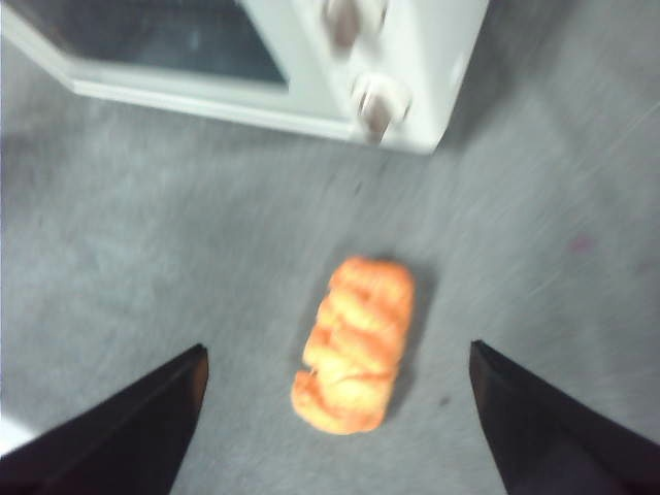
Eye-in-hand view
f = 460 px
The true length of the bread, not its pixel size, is 110 mm.
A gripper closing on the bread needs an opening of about 57 mm.
